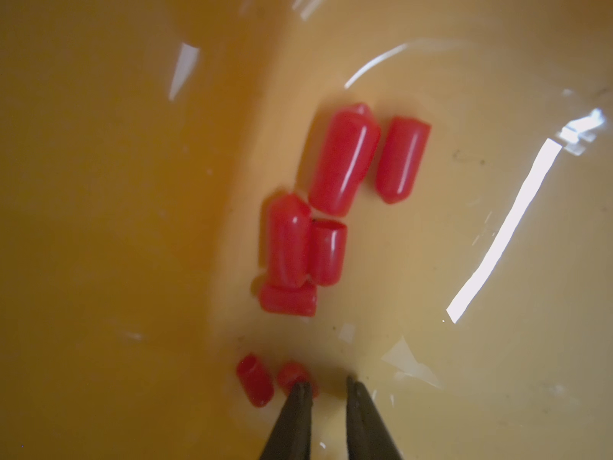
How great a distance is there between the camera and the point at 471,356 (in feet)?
0.260

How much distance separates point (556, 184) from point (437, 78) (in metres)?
0.040

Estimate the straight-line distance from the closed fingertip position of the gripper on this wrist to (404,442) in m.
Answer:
0.041

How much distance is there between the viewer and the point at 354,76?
0.063 m

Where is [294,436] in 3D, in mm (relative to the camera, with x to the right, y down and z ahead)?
(-3, 50, 64)

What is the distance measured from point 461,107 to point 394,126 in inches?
0.65

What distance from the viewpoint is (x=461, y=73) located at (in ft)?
0.197

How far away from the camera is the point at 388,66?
6.2 cm

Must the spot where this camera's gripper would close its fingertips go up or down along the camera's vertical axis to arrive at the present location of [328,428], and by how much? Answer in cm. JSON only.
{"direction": "down", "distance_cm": 1.9}

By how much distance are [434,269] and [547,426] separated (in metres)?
0.074

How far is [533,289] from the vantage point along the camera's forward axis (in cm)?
7.1

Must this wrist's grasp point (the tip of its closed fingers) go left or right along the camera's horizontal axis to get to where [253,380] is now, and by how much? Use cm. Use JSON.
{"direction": "left", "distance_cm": 2.4}

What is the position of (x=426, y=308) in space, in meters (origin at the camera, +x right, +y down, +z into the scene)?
(0.037, 0.023, 0.076)

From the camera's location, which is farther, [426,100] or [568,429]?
[568,429]

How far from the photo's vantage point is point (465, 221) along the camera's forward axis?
6.9 centimetres

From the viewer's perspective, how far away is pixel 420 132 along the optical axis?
0.206ft

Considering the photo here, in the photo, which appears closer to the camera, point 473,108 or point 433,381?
point 473,108

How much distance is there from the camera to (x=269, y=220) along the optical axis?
0.241 ft

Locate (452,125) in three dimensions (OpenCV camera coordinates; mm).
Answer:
(37, -24, 63)

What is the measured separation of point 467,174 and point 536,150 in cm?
1.7

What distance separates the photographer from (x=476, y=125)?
0.062 metres

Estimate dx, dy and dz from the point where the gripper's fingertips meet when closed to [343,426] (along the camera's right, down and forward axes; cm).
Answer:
(0.9, 1.7, 0.4)

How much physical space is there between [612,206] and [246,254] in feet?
0.329
